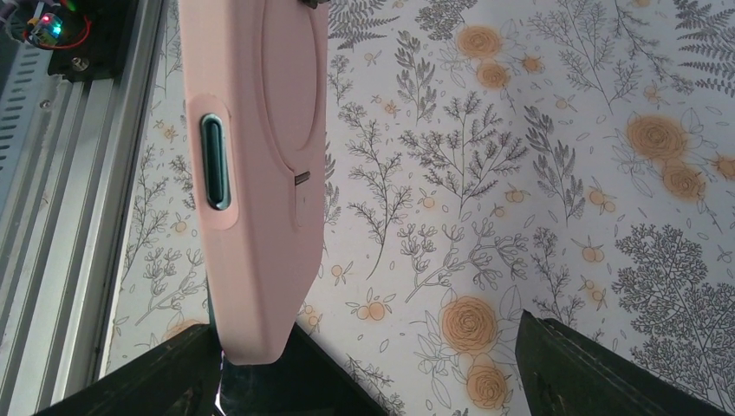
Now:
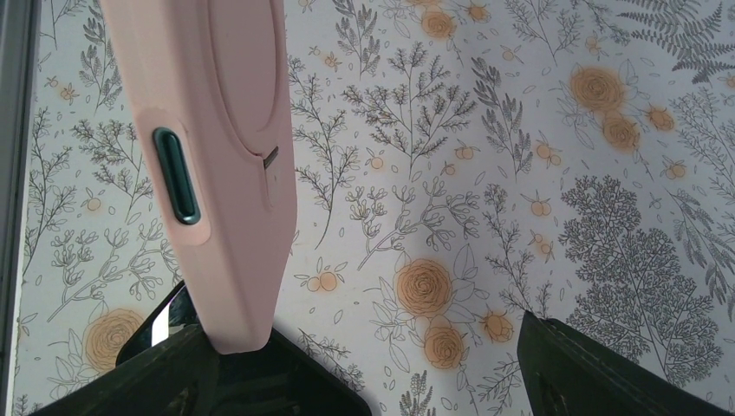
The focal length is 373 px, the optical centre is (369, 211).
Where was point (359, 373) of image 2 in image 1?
[401, 404]
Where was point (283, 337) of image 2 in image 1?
[331, 360]
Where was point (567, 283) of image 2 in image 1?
[621, 334]
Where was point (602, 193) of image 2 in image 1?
[662, 243]
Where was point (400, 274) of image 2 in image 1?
[445, 309]
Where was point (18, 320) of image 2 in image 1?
[113, 321]
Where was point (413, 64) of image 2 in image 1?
[467, 112]
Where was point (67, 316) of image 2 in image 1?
[150, 322]
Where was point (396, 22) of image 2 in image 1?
[453, 74]
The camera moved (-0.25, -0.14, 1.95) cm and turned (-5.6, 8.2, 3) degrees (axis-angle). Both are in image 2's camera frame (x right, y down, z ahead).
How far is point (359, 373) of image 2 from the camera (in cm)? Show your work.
Match in image 1: (401, 404)
Lens distortion: small
With the camera's turn undone = (401, 404) rotated by (5.6, -8.2, -3) degrees = (356, 359)
Shift in y = 359 − 373 = -14 px
Pixels from centre = 359 − 211 = 148 px
Depth = (focal length × move down − pixels from centre × move ahead) ÷ shift = (373 × (-0.14) − 148 × 1.95) ÷ (-14) = (-52.22 − 288.6) ÷ (-14) = -340.82 ÷ (-14) = 24.3 cm
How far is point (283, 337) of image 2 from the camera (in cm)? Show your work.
Match in image 1: (331, 360)
Lens distortion: small
With the camera's turn undone = (331, 360) rotated by (5.6, -8.2, -3) degrees = (285, 325)
Shift in y = 325 − 337 = -12 px
Pixels from centre = 325 − 211 = 114 px
Depth = (focal length × move down − pixels from centre × move ahead) ÷ shift = (373 × (-0.14) − 114 × 1.95) ÷ (-12) = (-52.22 − 222.3) ÷ (-12) = -274.52 ÷ (-12) = 22.9 cm
